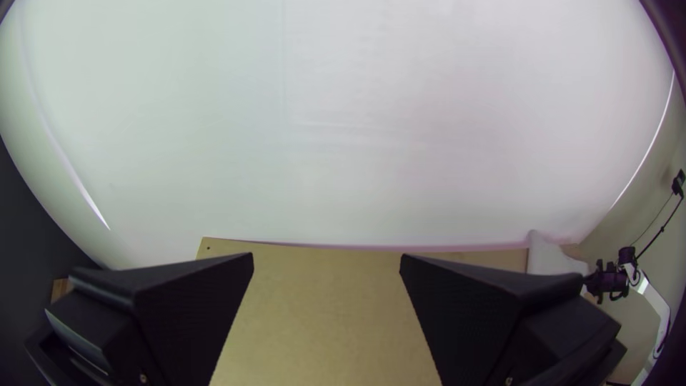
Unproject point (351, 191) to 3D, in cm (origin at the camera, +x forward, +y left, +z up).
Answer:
(41.6, -4.1, 0.7)

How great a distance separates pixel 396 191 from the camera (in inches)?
16.28

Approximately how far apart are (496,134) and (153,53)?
53.5 cm

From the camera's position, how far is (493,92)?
0.272 metres

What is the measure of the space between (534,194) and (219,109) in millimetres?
633

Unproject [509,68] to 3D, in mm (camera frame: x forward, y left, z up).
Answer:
(245, -259, 181)

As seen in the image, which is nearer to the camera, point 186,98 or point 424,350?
point 186,98

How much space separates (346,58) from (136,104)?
0.340 meters

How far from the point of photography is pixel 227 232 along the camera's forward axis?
1.673ft

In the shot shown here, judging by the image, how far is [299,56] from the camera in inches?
10.30

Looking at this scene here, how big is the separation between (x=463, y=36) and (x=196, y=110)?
0.380 meters

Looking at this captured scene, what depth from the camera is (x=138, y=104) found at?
296mm

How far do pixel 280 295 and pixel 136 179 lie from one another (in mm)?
384

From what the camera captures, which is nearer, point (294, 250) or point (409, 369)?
point (409, 369)

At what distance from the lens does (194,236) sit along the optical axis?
52.5 cm

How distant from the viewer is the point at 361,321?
0.418 m

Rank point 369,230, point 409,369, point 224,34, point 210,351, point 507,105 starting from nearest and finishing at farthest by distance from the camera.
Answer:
point 210,351 → point 224,34 → point 507,105 → point 409,369 → point 369,230

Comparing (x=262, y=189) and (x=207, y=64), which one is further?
(x=262, y=189)

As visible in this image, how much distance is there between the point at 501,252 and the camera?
52.9cm

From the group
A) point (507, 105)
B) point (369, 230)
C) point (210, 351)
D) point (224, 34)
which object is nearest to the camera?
point (210, 351)

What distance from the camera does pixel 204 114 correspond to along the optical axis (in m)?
0.313

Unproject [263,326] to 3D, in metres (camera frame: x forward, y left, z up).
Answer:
(0.398, 0.117, -0.240)

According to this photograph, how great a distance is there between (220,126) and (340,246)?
0.345 meters
